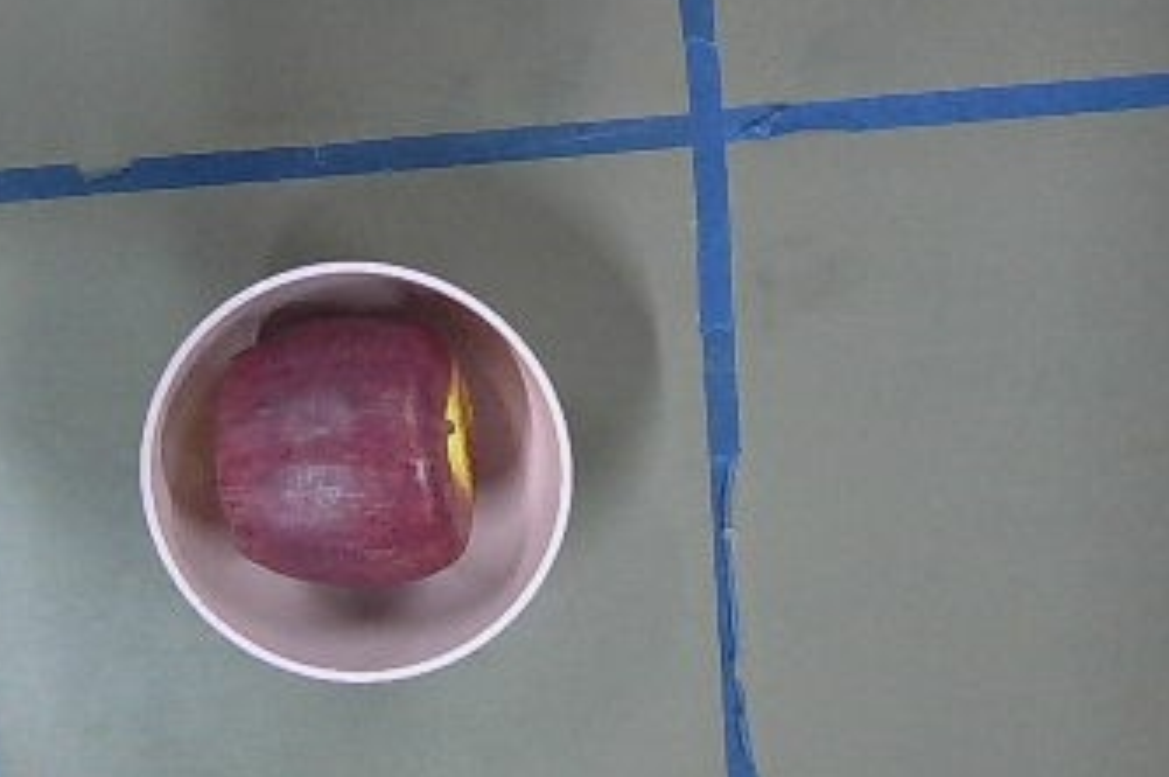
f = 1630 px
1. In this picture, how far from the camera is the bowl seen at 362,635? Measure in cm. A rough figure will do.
Around 47 cm
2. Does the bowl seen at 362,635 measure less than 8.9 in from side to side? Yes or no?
Yes
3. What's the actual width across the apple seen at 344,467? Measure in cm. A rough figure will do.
Around 7 cm
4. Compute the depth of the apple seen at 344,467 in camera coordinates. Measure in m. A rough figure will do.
Around 0.44 m
